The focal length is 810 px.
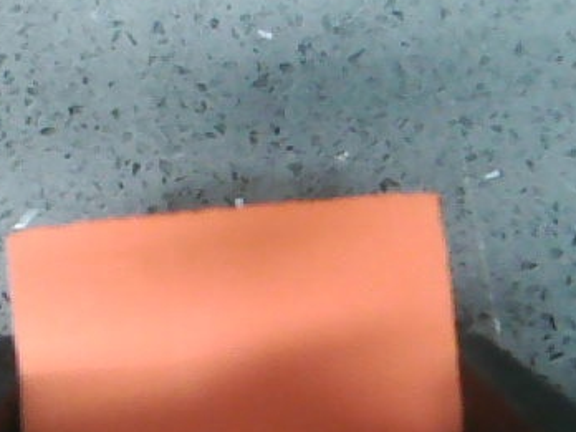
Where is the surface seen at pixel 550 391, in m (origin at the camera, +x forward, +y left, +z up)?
(0.098, -0.031, -0.021)

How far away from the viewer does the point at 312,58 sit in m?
0.181

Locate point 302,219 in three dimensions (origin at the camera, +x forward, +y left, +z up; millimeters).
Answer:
(108, -2, 0)

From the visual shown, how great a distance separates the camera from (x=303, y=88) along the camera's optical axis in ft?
0.588

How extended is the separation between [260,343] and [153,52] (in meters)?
0.094

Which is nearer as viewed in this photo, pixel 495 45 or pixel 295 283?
pixel 295 283

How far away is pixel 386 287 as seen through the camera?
107 millimetres

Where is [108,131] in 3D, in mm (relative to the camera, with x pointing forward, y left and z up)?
(172, 39, 18)

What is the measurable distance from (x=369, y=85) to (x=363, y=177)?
0.071ft

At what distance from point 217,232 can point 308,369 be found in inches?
0.83

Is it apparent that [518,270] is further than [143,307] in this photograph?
Yes

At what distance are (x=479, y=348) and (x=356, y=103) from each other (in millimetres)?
84

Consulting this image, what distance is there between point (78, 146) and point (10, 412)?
0.276ft

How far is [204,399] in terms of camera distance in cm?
10.1

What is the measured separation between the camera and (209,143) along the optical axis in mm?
174

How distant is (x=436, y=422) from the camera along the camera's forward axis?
0.105 meters

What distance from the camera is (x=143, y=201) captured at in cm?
17.0

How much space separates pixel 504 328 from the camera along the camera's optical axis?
17.3 centimetres

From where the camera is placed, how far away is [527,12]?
0.190m

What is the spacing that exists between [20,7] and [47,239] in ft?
0.302
